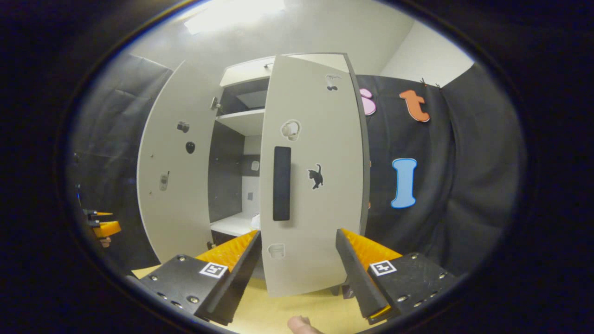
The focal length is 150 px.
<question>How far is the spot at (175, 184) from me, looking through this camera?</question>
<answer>Around 0.291 metres</answer>
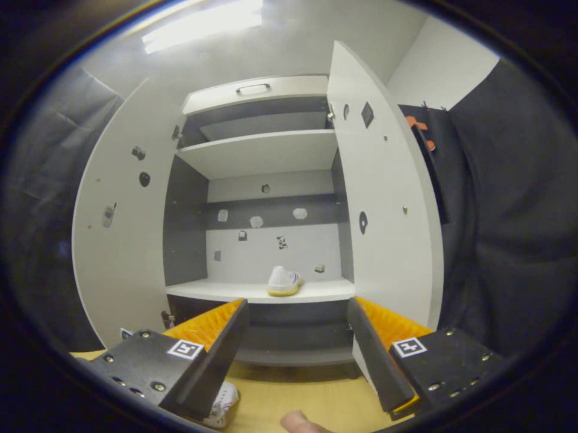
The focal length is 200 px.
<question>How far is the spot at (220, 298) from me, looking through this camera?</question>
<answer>Around 0.371 metres</answer>
